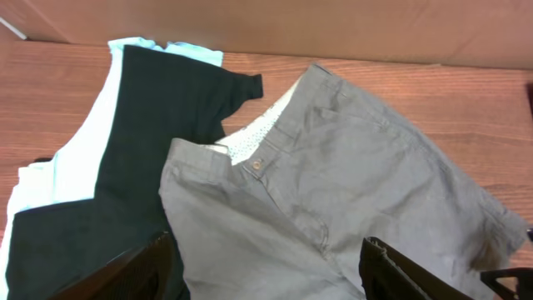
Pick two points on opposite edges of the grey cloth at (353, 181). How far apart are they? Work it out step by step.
True span ~ 57.6 cm
Endpoints: (161, 182), (472, 181)
Span in the image = sqrt((472 - 161)**2 + (182 - 181)**2) = 311 px
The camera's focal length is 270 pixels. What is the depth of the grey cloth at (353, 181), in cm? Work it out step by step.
Distance = focal length * true span / span in the image = 270 * 57.6 / 311 = 50.0 cm
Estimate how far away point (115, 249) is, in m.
0.423
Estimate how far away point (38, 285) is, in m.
0.417
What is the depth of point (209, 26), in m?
0.498
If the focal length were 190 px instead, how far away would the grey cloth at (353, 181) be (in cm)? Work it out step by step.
Distance = focal length * true span / span in the image = 190 * 57.6 / 311 = 35.2 cm
